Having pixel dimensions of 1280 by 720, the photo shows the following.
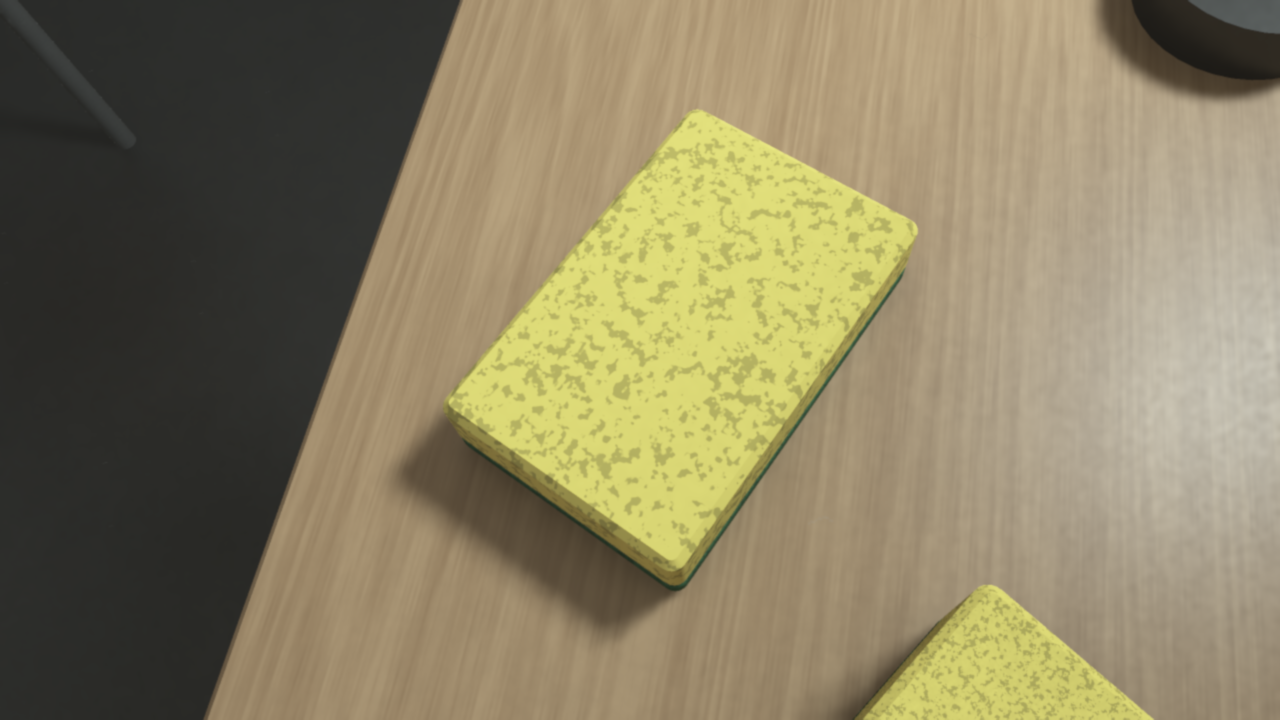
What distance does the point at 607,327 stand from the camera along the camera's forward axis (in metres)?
0.243

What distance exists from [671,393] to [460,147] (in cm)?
11.7

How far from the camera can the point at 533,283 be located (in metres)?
0.279

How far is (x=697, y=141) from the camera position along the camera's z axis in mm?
264

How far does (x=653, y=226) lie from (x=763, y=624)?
4.06 inches

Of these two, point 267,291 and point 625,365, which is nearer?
point 625,365

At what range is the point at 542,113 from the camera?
0.304 metres

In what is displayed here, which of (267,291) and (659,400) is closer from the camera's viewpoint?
(659,400)

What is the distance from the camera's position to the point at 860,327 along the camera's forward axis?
0.253 metres

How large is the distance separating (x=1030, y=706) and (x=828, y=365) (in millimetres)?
90

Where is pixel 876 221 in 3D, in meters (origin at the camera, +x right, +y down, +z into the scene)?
(0.060, -0.035, 0.250)

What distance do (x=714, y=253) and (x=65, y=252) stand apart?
1.369 metres

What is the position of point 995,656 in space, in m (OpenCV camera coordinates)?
(0.069, 0.057, 0.189)

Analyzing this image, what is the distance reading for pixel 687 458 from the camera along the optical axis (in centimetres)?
22.7

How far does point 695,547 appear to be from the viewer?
0.220 meters

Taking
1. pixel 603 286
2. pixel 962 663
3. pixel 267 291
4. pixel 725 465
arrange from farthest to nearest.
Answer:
1. pixel 267 291
2. pixel 603 286
3. pixel 725 465
4. pixel 962 663

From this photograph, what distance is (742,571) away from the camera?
24.0 cm
